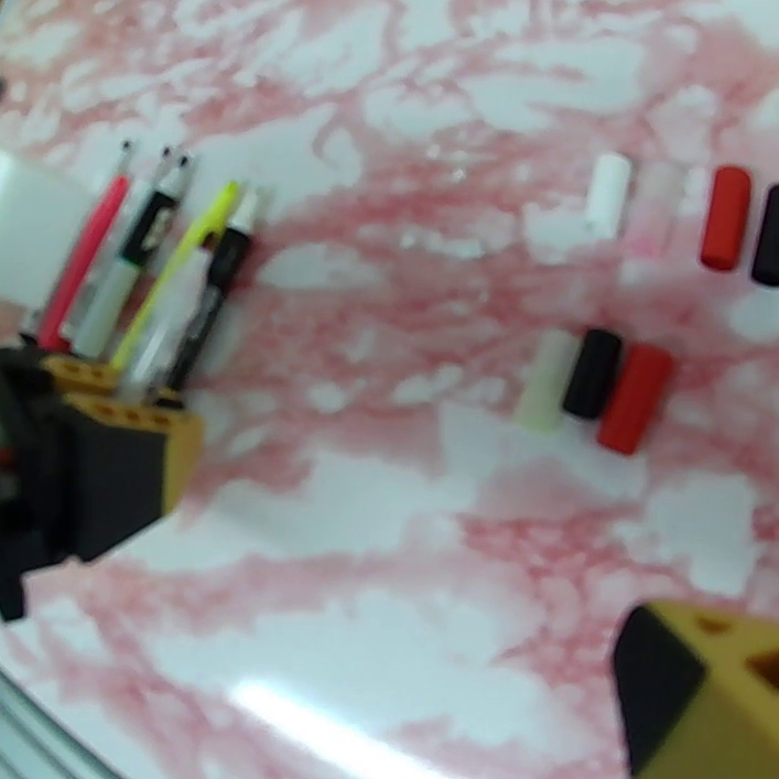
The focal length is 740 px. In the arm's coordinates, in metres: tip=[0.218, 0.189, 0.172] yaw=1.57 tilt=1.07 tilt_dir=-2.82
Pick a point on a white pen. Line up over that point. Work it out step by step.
White pen: pixel (147, 236)
Spot straight below the gripper: (561, 652)
Gap right in the image ~ -0.185 m
Gap up in the image ~ 0.221 m
Image right, in the arm's axes = (cos(yaw), sin(yaw)) = (cos(1.57), sin(1.57)) = (0.001, 1.000)
Image up, in the arm's axes = (-sin(yaw), cos(yaw)) = (-1.000, 0.001)
Move = gap right * image right + gap up * image up = -0.185 * (0.001, 1.000) + 0.221 * (-1.000, 0.001) = (-0.221, -0.185) m
New position = tip + move = (0.218, 0.189) + (-0.221, -0.185) = (-0.003, 0.004) m
Distance to move = sqrt((-0.221)**2 + (-0.185)**2) = 0.288 m
Lined up before moving (within 0.02 m)? 0.288 >= 0.02, so no
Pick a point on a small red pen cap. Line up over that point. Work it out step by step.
Small red pen cap: pixel (646, 372)
Spot straight below the gripper: (561, 652)
Gap right in the image ~ 0.044 m
Gap up in the image ~ 0.089 m
Image right, in the arm's axes = (cos(yaw), sin(yaw)) = (cos(1.57), sin(1.57)) = (0.001, 1.000)
Image up, in the arm's axes = (-sin(yaw), cos(yaw)) = (-1.000, 0.001)
Move = gap right * image right + gap up * image up = 0.044 * (0.001, 1.000) + 0.089 * (-1.000, 0.001) = (-0.089, 0.044) m
New position = tip + move = (0.218, 0.189) + (-0.089, 0.044) = (0.129, 0.233) m
Distance to move = sqrt((-0.089)**2 + 0.044**2) = 0.099 m
Lined up before moving (within 0.02 m)? 0.099 >= 0.02, so no
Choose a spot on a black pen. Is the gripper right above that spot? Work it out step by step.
Black pen: pixel (229, 256)
Spot straight below the gripper: (561, 652)
Gap right in the image ~ -0.130 m
Gap up in the image ~ 0.191 m
Image right, in the arm's axes = (cos(yaw), sin(yaw)) = (cos(1.57), sin(1.57)) = (0.001, 1.000)
Image up, in the arm's axes = (-sin(yaw), cos(yaw)) = (-1.000, 0.001)
Move = gap right * image right + gap up * image up = -0.130 * (0.001, 1.000) + 0.191 * (-1.000, 0.001) = (-0.191, -0.130) m
New position = tip + move = (0.218, 0.189) + (-0.191, -0.130) = (0.027, 0.059) m
Distance to move = sqrt((-0.191)**2 + (-0.130)**2) = 0.231 m
Lined up (within 0.02 m)? 0.231 >= 0.02, so no
